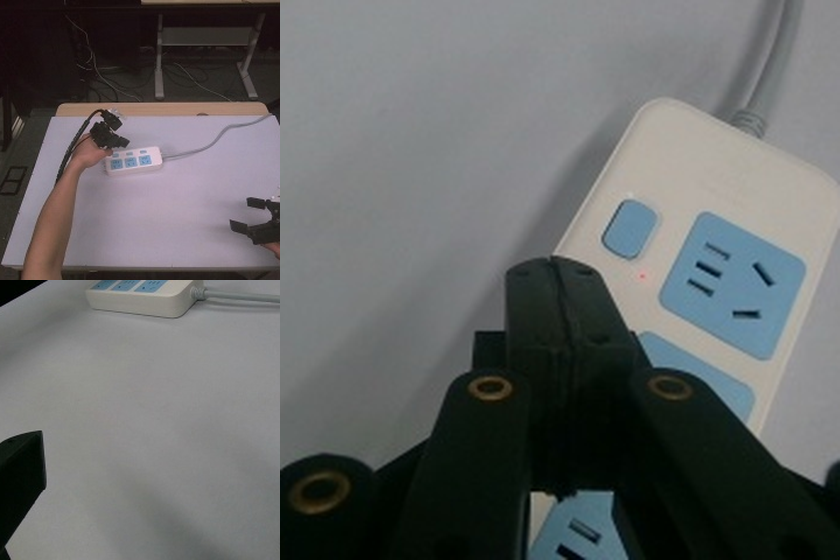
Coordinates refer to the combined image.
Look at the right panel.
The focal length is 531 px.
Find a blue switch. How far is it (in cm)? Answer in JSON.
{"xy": [631, 227], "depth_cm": 15.4}
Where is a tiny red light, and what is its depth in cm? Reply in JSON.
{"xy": [641, 276], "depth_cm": 14.9}
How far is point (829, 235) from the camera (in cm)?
15.7
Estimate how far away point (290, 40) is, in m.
0.21
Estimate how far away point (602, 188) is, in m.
0.16
